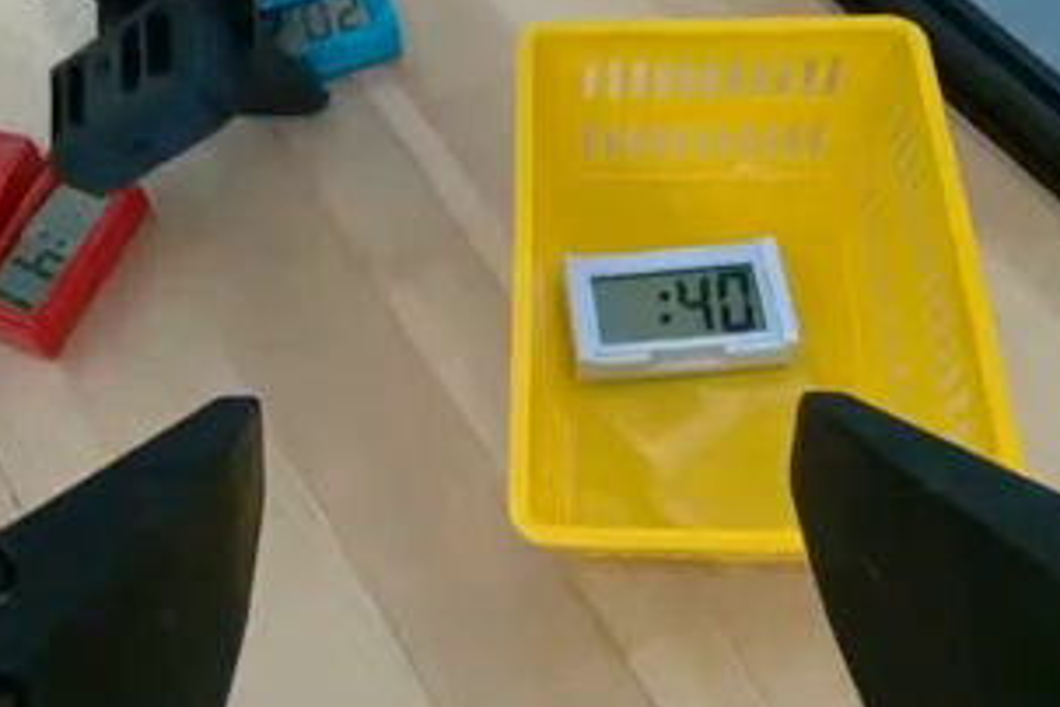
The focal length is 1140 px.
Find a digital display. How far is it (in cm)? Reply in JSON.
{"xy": [701, 299], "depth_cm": 31.7}
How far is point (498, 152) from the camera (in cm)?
37.6
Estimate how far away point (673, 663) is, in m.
0.288
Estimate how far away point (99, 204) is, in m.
0.361
